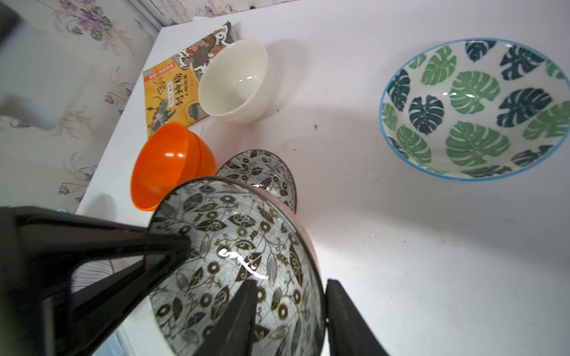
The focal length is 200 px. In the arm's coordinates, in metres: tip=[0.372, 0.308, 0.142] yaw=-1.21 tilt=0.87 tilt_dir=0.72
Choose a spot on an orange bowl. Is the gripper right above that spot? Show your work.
Orange bowl: pixel (175, 158)
Going straight down, the gripper lands at: (336, 269)
Error right in the picture ~ -0.226 m
Error up in the picture ~ 0.139 m
Picture right, in the arm's axes = (cos(yaw), sin(yaw)) = (cos(-1.21), sin(-1.21)) = (0.353, -0.936)
Picture up, in the arm's axes = (-sin(yaw), cos(yaw)) = (0.936, 0.353)
Move = error right * picture right + error up * picture up = -0.226 * (0.353, -0.936) + 0.139 * (0.936, 0.353) = (0.050, 0.261) m
Target = tip + move = (0.372, 0.308) + (0.050, 0.261) = (0.422, 0.569) m
Distance to move = sqrt(0.050**2 + 0.261**2) = 0.266 m
Lined up (within 0.02 m)? 0.266 >= 0.02, so no
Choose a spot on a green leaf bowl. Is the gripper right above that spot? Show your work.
Green leaf bowl: pixel (476, 101)
Going straight down, the gripper lands at: (336, 269)
Error right in the picture ~ 0.148 m
Error up in the picture ~ 0.147 m
Picture right, in the arm's axes = (cos(yaw), sin(yaw)) = (cos(-1.21), sin(-1.21)) = (0.353, -0.936)
Picture up, in the arm's axes = (-sin(yaw), cos(yaw)) = (0.936, 0.353)
Move = error right * picture right + error up * picture up = 0.148 * (0.353, -0.936) + 0.147 * (0.936, 0.353) = (0.190, -0.087) m
Target = tip + move = (0.372, 0.308) + (0.190, -0.087) = (0.562, 0.221) m
Distance to move = sqrt(0.190**2 + (-0.087)**2) = 0.209 m
Lined up (within 0.02 m)? 0.209 >= 0.02, so no
